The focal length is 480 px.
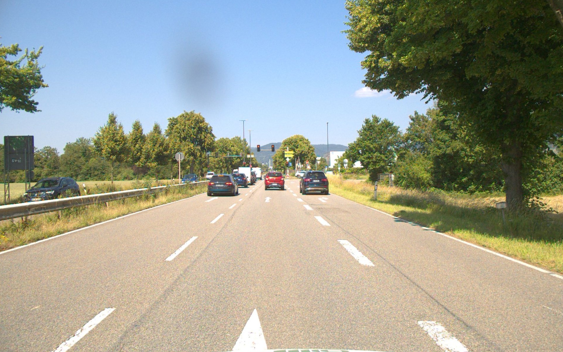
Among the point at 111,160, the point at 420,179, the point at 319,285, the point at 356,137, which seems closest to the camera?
the point at 319,285

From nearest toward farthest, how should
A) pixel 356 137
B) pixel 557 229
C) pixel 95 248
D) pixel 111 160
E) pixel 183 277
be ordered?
pixel 183 277, pixel 95 248, pixel 557 229, pixel 111 160, pixel 356 137

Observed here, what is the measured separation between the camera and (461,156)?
42092mm

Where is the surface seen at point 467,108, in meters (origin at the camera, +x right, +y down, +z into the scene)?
(7.02, -2.41, 17.84)

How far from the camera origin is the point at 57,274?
718 centimetres

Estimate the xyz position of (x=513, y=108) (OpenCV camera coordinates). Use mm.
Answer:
(8331, -2302, 16989)

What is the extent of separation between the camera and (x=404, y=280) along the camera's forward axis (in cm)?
692

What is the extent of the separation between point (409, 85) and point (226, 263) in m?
13.7

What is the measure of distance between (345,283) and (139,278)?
2946mm

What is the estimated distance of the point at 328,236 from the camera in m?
11.4

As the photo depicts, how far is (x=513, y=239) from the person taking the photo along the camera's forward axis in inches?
405

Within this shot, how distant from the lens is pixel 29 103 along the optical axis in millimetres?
31333

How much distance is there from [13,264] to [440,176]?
133 feet

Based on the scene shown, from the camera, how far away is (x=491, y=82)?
19.1 metres

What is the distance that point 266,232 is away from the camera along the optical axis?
12.2m

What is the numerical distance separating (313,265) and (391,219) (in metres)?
8.41

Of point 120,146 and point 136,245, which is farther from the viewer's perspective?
point 120,146

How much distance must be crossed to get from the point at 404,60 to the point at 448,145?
107 feet

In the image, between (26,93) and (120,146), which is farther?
(120,146)

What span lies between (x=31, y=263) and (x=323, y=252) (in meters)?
5.19

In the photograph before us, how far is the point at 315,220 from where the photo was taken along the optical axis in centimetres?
1546

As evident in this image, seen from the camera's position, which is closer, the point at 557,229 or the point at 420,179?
the point at 557,229

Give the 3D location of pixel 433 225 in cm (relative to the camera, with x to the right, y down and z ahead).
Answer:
(436, 137, 1360)
